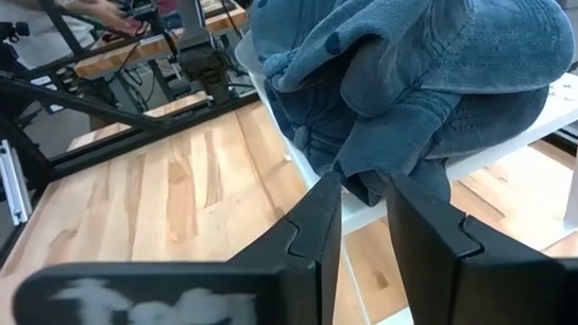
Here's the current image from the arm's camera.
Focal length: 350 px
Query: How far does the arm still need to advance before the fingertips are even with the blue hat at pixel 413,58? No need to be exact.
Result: 7 centimetres
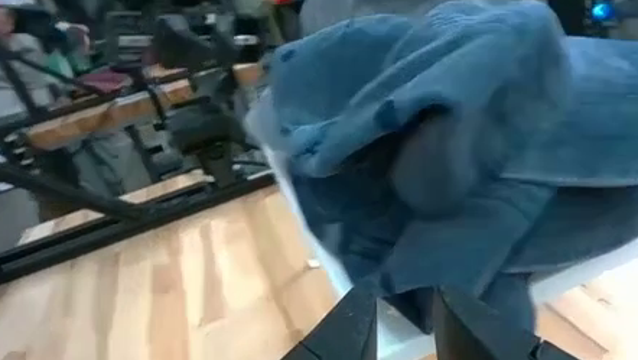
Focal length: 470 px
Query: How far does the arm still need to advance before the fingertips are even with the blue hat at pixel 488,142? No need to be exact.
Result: 7 centimetres
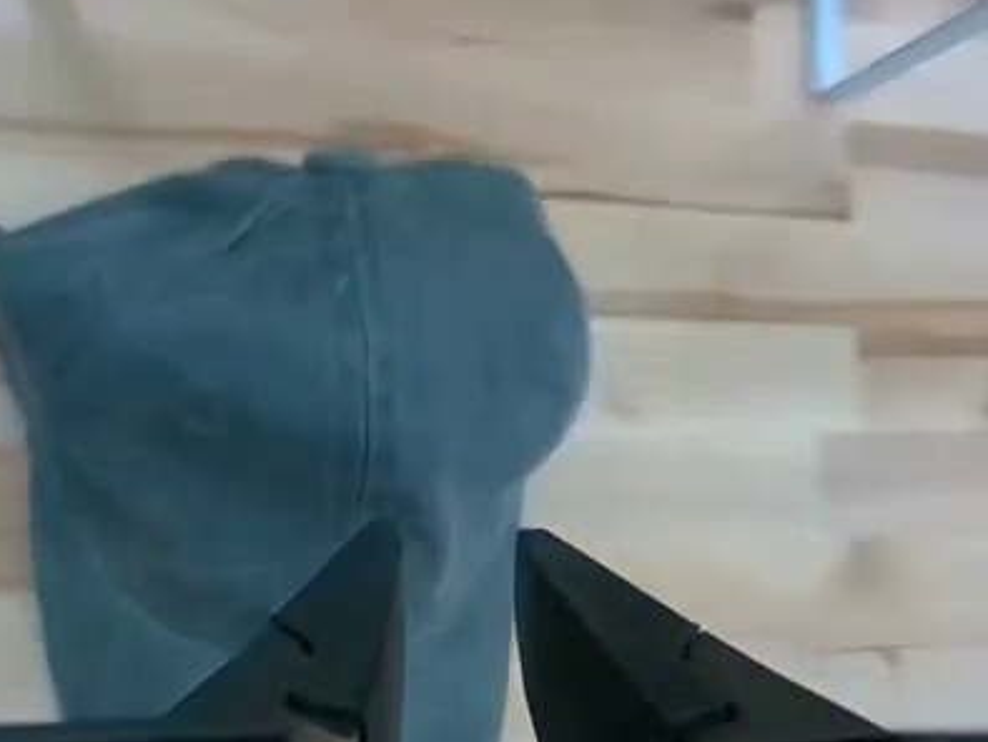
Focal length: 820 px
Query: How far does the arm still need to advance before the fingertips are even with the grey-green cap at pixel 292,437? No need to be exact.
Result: 6 centimetres
